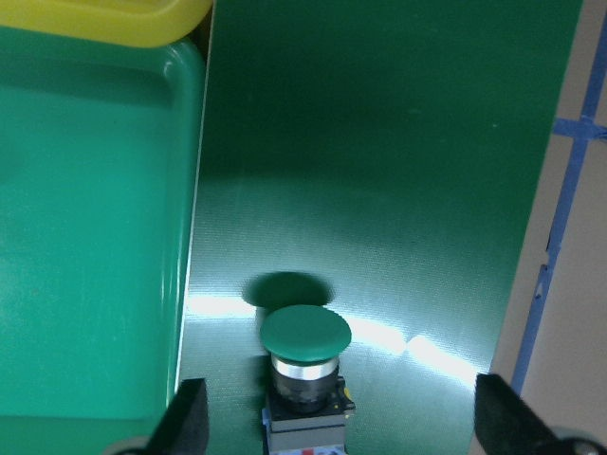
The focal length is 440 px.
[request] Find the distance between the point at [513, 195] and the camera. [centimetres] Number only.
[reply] 19.6
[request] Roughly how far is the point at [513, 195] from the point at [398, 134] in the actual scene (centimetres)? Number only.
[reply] 6.0
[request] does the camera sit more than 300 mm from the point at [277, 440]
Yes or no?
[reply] No
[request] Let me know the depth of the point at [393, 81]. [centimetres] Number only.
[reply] 18.0
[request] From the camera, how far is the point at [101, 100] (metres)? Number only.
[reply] 0.231
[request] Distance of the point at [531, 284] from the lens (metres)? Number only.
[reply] 0.295
